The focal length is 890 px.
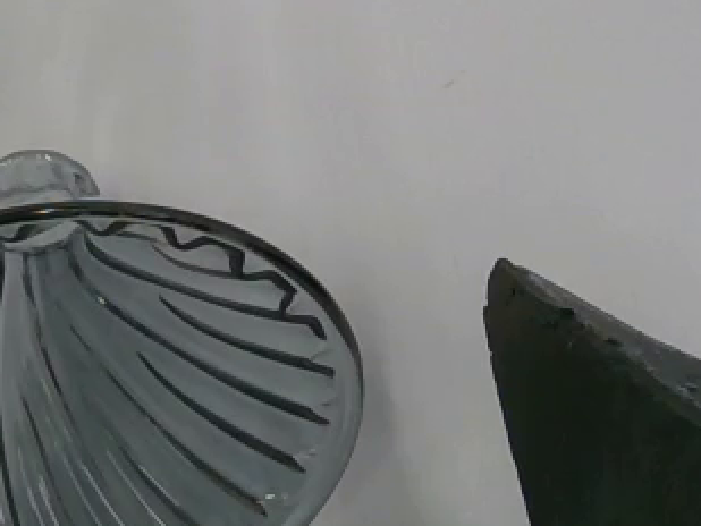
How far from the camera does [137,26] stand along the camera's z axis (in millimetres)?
258

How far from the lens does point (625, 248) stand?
0.793ft

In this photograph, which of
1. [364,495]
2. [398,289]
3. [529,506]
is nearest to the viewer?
[529,506]

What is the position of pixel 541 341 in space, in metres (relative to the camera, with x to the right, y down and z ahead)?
(0.026, 0.011, 0.131)

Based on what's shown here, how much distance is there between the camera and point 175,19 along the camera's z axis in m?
0.260

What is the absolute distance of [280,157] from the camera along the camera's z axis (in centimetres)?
24.3

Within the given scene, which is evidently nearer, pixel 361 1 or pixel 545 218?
pixel 545 218

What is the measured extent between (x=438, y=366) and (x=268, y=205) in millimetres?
60

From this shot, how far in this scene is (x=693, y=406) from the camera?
0.314 ft

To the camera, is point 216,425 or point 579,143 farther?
point 579,143

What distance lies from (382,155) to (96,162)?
0.079 metres

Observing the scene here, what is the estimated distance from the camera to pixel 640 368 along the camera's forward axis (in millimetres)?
106

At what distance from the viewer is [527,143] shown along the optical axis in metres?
0.253

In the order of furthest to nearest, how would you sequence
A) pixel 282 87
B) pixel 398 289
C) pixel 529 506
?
pixel 282 87
pixel 398 289
pixel 529 506

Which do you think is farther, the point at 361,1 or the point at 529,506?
the point at 361,1

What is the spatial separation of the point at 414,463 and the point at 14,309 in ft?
0.337

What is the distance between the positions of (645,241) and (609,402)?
0.471ft

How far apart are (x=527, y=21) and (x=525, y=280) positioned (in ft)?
0.504

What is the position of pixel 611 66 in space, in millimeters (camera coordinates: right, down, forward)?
(76, -58, 267)

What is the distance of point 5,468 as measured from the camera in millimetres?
201

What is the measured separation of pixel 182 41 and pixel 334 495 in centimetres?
13.6

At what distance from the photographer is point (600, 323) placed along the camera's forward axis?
122 millimetres

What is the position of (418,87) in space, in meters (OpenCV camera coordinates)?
(0.019, -0.051, 0.258)
